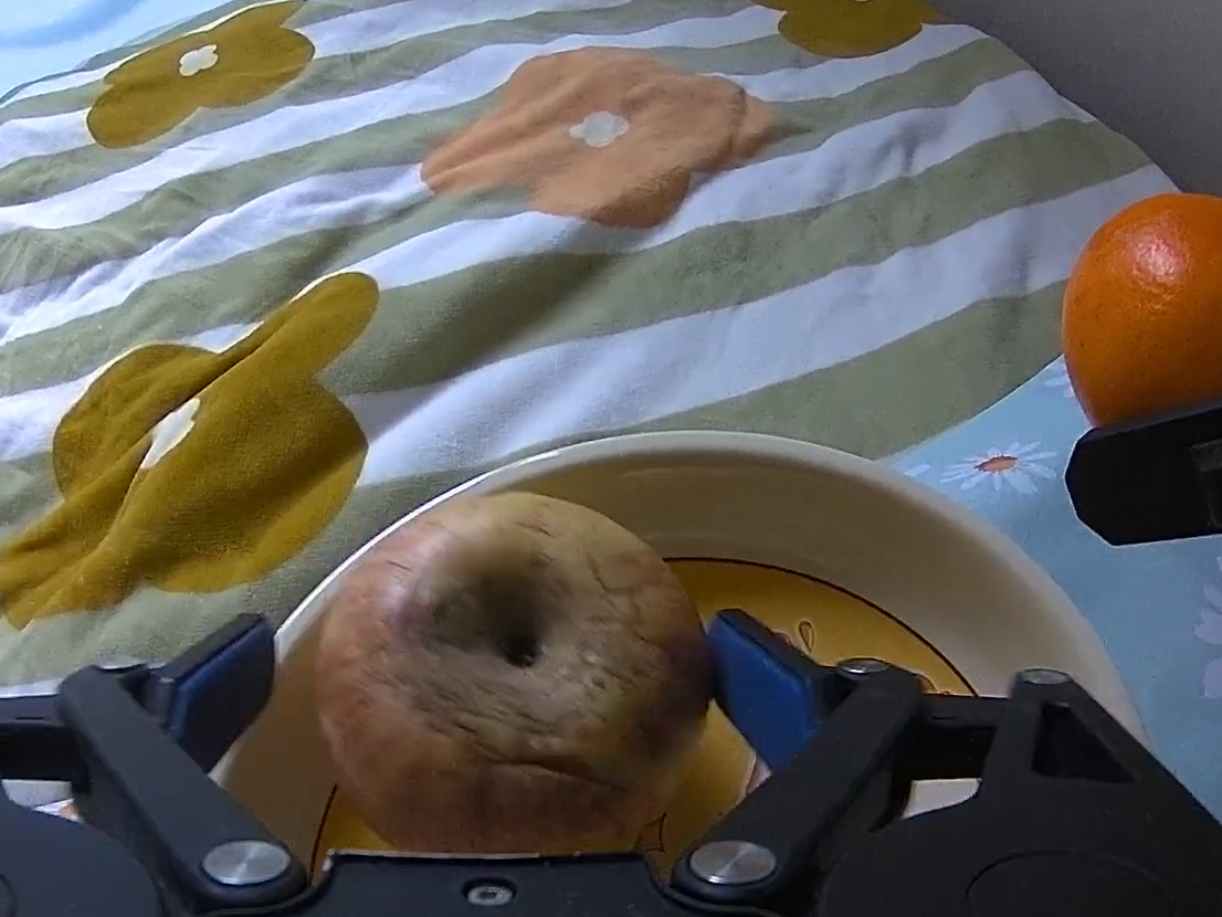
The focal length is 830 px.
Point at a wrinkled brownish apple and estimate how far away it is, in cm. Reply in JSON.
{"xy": [509, 674], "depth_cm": 12.1}
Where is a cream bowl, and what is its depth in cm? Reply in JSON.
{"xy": [891, 525], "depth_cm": 16.9}
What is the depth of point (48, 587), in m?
0.439
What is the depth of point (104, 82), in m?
0.816
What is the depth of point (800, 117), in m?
0.616
